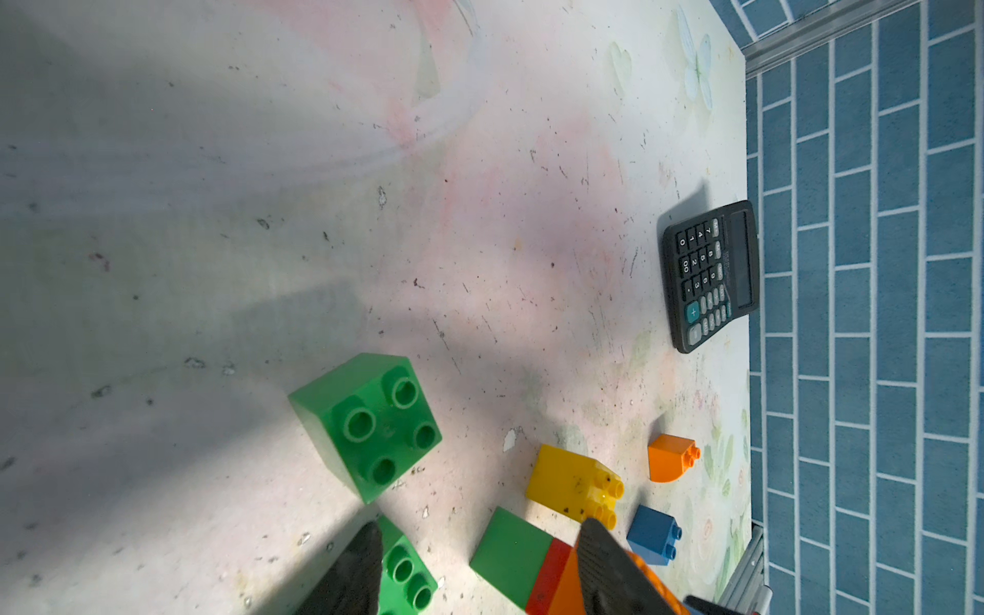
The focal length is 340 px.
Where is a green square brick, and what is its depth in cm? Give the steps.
Position in the image: (510, 554)
Opposite edges: (479, 543), (539, 572)
Size in pixels = √((539 − 479)² + (572 − 543)²) = 67 px
Physical size ≈ 3.5 cm
Depth = focal length × physical size ÷ size in pixels = 340 × 3.5 ÷ 67 = 17.8 cm
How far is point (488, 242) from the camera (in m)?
0.186
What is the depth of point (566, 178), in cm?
23.1
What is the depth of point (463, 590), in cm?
17.6
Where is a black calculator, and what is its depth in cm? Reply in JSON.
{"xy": [709, 244], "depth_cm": 34.6}
